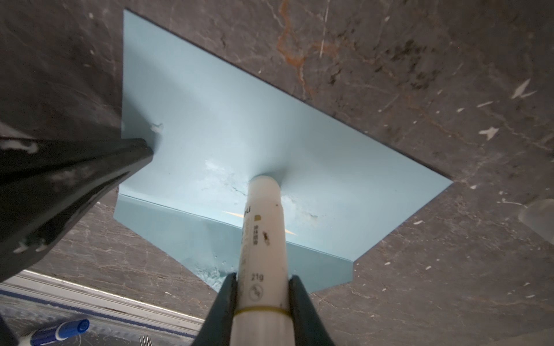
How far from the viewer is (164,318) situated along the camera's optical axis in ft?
0.899

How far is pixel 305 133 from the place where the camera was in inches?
4.71

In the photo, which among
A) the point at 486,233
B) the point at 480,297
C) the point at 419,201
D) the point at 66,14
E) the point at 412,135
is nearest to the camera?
the point at 66,14

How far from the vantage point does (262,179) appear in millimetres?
133

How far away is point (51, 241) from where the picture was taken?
100 mm

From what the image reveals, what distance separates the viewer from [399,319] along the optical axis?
0.299 meters

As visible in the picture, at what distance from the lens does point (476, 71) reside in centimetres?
10.3

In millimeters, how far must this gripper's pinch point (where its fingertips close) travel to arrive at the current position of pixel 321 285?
157

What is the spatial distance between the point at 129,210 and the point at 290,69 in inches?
5.98

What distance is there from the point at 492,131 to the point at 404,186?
57mm

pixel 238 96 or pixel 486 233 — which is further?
pixel 486 233

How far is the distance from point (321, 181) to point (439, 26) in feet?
0.315

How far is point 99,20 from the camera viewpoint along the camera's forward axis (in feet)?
0.288

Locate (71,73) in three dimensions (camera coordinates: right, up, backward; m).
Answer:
(-0.099, 0.048, -0.099)

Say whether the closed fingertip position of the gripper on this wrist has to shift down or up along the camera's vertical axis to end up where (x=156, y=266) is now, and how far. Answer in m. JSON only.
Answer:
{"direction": "down", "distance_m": 0.040}

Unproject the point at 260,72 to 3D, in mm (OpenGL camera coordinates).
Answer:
(-3, 49, -101)

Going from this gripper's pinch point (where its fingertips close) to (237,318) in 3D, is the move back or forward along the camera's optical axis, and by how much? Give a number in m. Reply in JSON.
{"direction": "back", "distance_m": 0.018}

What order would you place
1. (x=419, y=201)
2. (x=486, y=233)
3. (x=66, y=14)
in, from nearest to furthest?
(x=66, y=14), (x=419, y=201), (x=486, y=233)

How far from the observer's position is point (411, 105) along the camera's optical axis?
0.113m

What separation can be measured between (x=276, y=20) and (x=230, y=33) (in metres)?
0.022

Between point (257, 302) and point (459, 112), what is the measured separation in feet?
0.489

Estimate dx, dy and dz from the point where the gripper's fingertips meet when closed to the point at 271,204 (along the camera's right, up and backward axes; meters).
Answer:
(0.005, 0.033, -0.021)

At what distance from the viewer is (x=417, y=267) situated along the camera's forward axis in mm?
213

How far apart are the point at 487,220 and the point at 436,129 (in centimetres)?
12.1

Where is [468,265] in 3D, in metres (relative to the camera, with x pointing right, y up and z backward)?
(0.226, -0.096, -0.215)

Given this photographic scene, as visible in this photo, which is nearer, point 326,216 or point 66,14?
point 66,14

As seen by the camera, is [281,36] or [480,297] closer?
[281,36]
